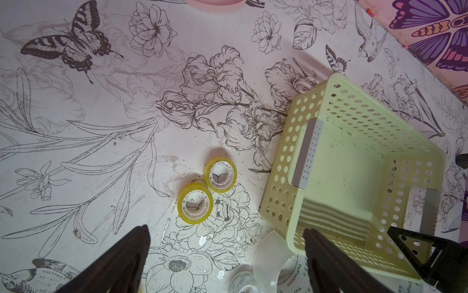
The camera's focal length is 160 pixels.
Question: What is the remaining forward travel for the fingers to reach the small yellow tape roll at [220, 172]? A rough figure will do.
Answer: I'd say 14 centimeters.

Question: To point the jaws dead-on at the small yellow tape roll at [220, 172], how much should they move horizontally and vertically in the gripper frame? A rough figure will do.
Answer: The gripper should go 1 centimeter left and 6 centimeters down.

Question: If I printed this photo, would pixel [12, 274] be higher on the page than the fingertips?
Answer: No.

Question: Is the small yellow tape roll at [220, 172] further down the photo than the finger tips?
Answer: No.

